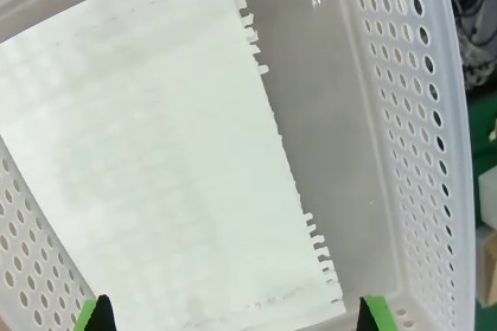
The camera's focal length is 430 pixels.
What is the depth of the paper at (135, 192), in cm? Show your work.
Actual size ≈ 13.4 cm
Edges: (54, 230), (277, 128)
Size in pixels = √((277 - 54)² + (230 - 128)²) = 245 px
Distance from the camera = focal length · actual size / size in pixels = 430 · 13.4 / 245 = 23.5 cm
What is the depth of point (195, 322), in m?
0.27
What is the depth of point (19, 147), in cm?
20.2
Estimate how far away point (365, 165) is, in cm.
24.1
